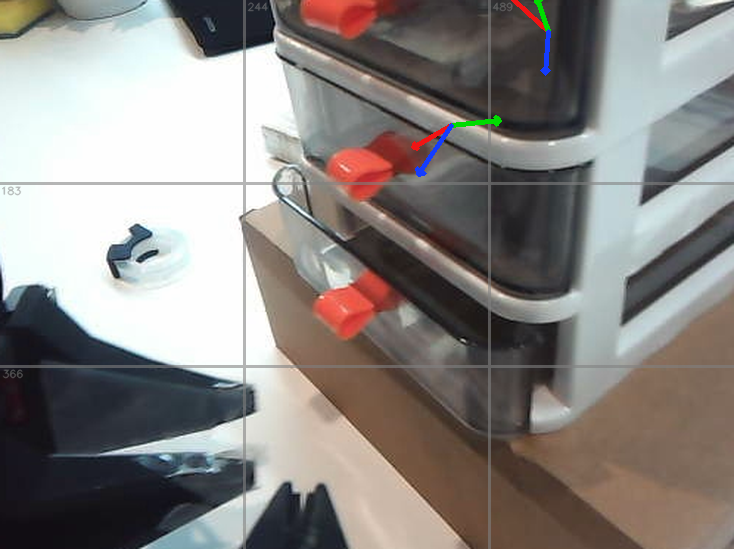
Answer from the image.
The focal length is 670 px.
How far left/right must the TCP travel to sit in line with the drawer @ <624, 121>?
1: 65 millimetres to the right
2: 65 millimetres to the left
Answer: 1
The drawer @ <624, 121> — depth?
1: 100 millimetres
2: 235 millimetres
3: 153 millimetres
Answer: 3
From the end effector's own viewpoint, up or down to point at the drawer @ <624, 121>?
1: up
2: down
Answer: 1
